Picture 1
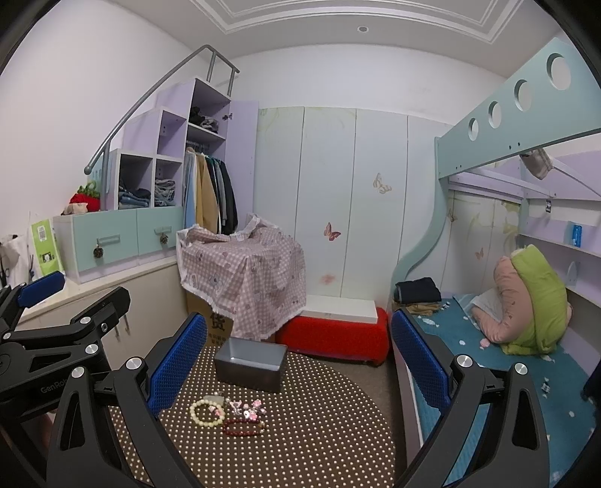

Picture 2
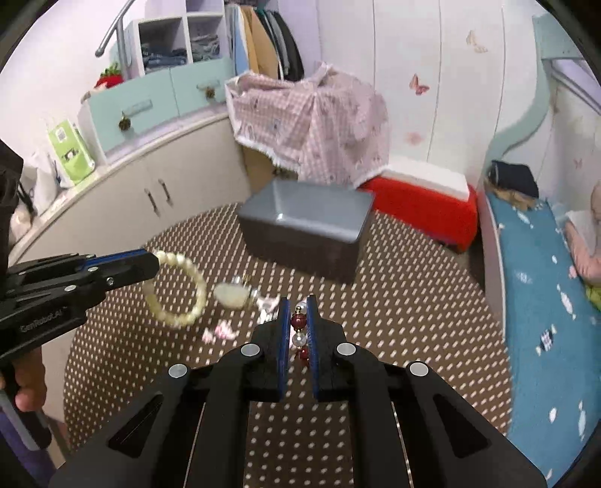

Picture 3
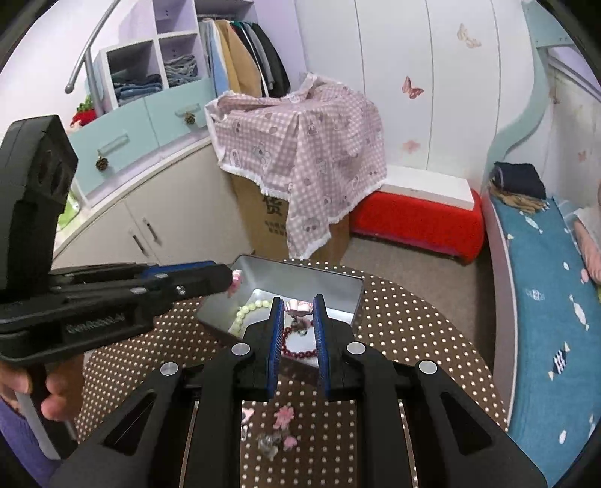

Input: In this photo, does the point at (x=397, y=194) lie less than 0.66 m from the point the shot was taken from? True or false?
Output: false
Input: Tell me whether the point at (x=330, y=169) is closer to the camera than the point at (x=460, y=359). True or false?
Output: false
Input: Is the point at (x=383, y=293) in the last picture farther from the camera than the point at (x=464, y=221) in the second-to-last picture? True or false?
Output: false
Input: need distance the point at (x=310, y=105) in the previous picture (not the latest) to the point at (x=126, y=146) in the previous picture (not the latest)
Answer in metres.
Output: 0.72
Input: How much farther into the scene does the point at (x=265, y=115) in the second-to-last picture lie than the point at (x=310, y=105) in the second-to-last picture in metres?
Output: 0.12
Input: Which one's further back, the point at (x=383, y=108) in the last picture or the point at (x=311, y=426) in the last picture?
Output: point at (x=383, y=108) in the last picture
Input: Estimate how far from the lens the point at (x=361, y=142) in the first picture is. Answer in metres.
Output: 1.53
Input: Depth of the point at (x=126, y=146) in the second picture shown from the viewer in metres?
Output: 0.65
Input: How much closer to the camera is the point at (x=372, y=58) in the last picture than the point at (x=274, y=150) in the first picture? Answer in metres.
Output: 0.79
